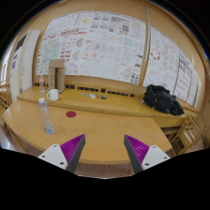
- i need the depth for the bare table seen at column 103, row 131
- about 0.544 m
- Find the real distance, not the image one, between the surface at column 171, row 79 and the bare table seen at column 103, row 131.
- about 1.569 m
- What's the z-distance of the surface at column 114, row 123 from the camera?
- about 0.647 m
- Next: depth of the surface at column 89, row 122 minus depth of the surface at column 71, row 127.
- about 0.085 m
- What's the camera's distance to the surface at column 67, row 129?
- about 0.489 m
